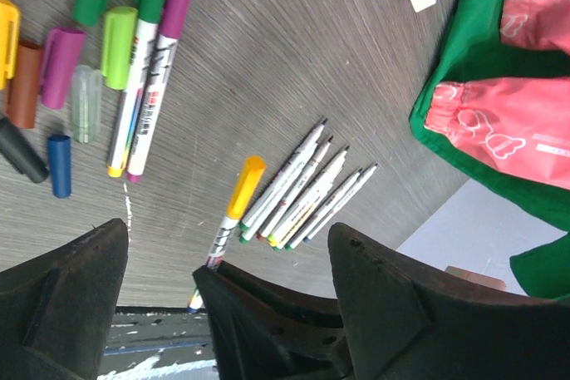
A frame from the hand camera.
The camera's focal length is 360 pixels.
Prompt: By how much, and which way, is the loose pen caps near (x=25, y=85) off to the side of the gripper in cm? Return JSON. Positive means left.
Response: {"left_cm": 9.6}

